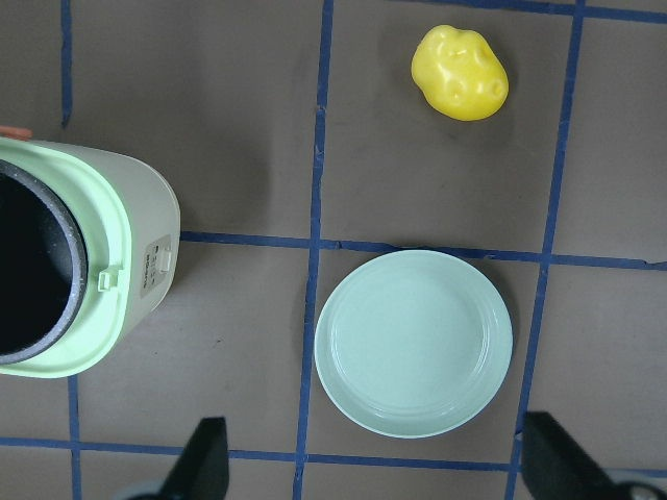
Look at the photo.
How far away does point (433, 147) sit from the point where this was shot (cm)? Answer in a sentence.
Point (433, 147) appears at a camera distance of 47.5 cm.
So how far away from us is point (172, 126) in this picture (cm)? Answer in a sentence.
The distance between the lens and point (172, 126) is 46.6 cm.
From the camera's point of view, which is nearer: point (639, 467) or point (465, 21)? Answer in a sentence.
Looking at point (639, 467) and point (465, 21), what sits nearer the lens is point (465, 21).
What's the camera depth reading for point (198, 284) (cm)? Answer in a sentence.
In this image, the depth of point (198, 284) is roughly 49.5 cm.
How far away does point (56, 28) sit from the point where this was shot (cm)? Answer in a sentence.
Measured from the camera, point (56, 28) is 44.8 cm away.
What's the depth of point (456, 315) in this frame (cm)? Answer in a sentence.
Along the camera's viewing axis, point (456, 315) is 49.9 cm out.
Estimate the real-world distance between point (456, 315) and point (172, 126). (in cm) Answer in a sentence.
A straight line from point (456, 315) to point (172, 126) would be 34.1 cm long.
